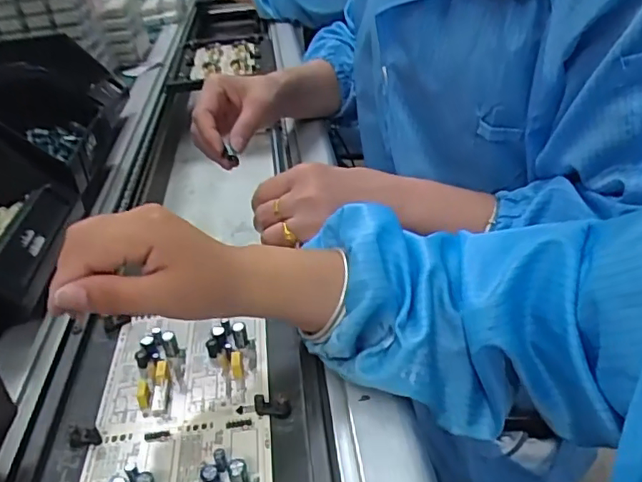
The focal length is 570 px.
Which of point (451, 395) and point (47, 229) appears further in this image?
point (47, 229)

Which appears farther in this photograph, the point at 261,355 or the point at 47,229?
the point at 47,229

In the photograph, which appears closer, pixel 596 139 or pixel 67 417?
pixel 67 417

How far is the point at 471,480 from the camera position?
590 millimetres

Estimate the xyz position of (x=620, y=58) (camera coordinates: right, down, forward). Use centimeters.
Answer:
(19.7, -12.0, 37.7)

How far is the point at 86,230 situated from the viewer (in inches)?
11.68

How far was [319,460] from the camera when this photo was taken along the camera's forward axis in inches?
12.20

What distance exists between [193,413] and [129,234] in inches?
5.08

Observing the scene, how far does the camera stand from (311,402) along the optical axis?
1.120 feet

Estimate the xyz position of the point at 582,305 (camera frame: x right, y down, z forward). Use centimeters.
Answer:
(13.3, 3.3, 29.0)

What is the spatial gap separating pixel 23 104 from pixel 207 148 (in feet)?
0.657

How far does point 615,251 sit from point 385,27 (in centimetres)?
28.7

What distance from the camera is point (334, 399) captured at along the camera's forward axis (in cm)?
34.0

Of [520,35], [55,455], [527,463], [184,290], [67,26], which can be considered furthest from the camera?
[67,26]

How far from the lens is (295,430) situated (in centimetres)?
33.0

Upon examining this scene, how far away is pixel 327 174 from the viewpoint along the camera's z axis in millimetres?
455

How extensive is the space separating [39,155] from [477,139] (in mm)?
370

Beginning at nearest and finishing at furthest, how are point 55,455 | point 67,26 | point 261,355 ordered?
1. point 55,455
2. point 261,355
3. point 67,26

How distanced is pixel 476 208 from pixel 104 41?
68.8cm

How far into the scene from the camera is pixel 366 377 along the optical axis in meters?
0.325

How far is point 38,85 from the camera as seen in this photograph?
576 mm

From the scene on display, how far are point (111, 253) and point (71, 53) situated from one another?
48.9 centimetres

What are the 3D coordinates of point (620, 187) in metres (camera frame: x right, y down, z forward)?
(0.217, -0.039, 0.414)
